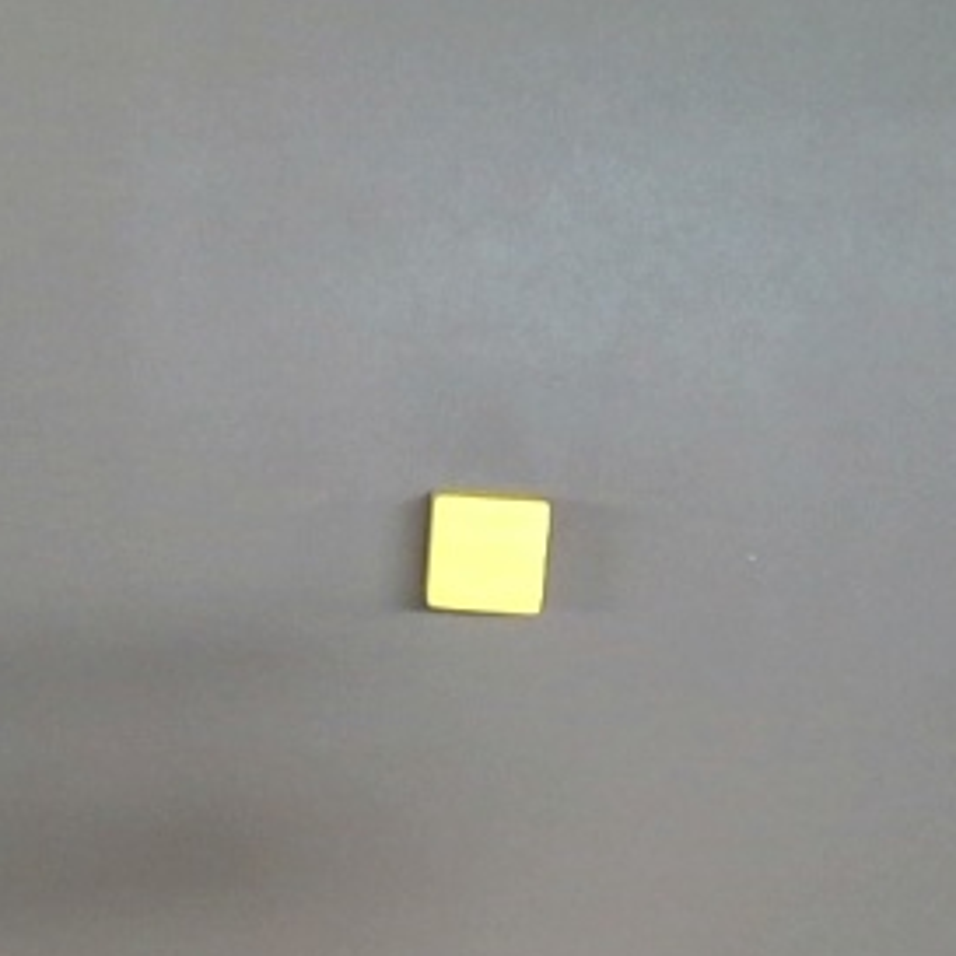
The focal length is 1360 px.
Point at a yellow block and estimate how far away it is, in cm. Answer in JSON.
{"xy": [488, 537], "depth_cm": 59.1}
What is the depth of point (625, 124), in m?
0.598
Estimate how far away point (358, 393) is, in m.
0.622
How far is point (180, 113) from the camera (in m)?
0.599
